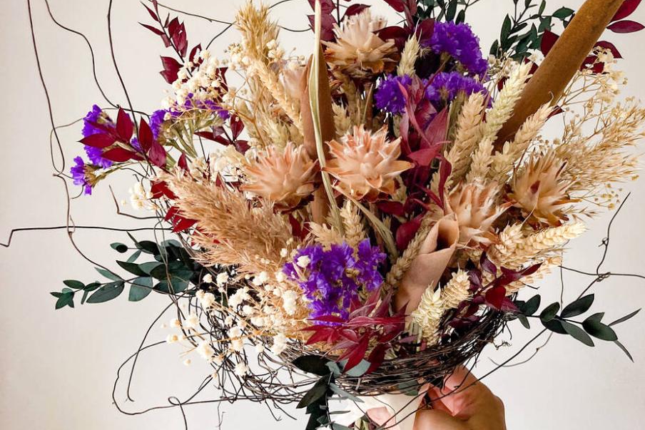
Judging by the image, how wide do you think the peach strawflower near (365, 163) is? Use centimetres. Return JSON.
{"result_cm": 5.7}
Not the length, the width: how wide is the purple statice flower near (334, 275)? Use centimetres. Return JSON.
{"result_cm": 6.9}
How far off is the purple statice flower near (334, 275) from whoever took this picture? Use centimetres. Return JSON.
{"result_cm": 67.0}
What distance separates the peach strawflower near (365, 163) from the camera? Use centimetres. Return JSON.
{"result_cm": 64.0}
